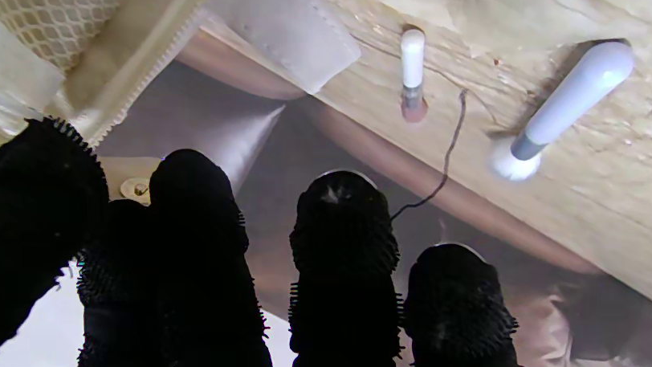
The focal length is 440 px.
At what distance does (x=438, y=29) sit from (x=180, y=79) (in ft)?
0.993

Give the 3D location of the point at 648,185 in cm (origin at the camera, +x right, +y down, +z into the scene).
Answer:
(16.7, 0.3, 26.3)

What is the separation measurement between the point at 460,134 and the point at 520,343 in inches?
12.23

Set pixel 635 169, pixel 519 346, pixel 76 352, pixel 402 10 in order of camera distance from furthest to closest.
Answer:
pixel 519 346
pixel 76 352
pixel 635 169
pixel 402 10

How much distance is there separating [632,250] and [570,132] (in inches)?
8.98

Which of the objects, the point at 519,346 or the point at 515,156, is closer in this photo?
the point at 515,156

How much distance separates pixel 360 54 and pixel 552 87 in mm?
113

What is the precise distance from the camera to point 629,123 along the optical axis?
0.208 m

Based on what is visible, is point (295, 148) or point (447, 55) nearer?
point (447, 55)

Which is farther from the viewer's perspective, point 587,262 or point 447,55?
point 587,262

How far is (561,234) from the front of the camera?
0.494m

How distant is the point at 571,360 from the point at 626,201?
32.7 centimetres

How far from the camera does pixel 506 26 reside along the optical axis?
0.177 m

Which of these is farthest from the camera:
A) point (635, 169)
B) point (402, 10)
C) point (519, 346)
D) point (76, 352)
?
point (519, 346)

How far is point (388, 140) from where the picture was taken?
0.484 metres

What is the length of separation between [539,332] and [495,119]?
36.3 centimetres

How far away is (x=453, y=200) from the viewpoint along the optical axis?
51.3cm

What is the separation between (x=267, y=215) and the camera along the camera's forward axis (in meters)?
0.447

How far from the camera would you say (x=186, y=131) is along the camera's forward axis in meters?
0.430

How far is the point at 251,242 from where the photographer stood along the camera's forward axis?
440 mm

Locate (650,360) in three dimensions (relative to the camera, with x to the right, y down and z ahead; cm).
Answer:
(38.3, 21.5, 58.0)

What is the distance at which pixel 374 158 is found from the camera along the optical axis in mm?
490

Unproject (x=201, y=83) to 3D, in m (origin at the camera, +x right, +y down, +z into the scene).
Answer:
(-0.127, -0.101, 0.439)
